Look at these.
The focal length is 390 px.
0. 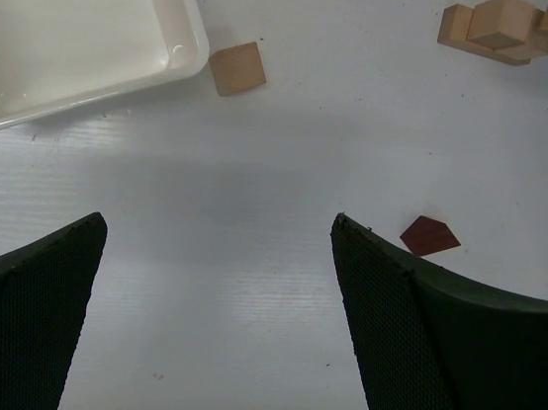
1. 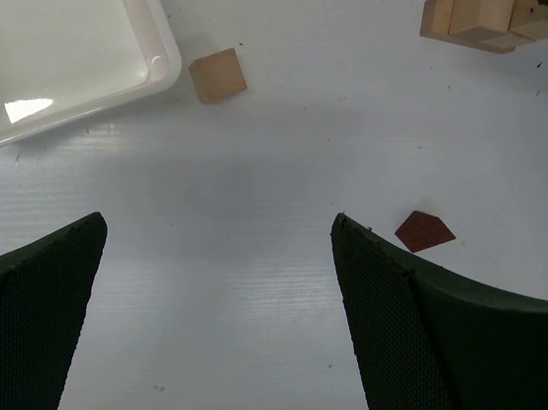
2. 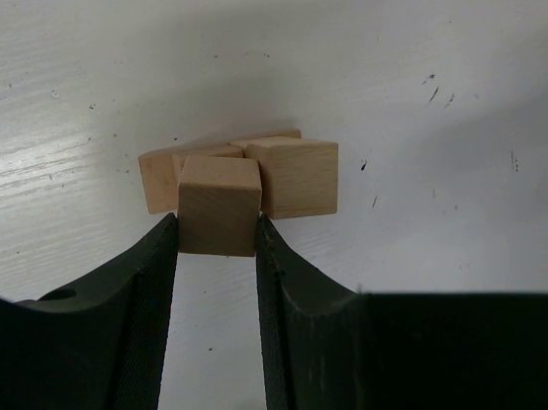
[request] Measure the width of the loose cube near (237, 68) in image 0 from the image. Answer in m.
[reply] 0.04
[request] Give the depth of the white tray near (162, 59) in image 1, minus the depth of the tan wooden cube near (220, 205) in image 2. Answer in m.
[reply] 0.14
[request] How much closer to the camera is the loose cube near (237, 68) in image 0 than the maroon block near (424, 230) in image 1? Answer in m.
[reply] 0.07
